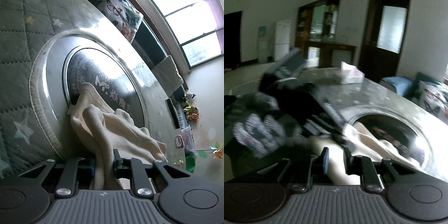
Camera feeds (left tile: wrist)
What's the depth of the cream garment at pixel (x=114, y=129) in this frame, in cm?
19.3 centimetres.
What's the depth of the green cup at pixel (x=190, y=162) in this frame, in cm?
173.1 centimetres.
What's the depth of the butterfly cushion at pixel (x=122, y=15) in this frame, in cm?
121.6 centimetres.
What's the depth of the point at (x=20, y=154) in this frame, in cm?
10.2 centimetres.
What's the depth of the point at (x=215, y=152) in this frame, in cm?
153.3 centimetres.
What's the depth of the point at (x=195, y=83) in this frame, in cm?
251.5 centimetres.
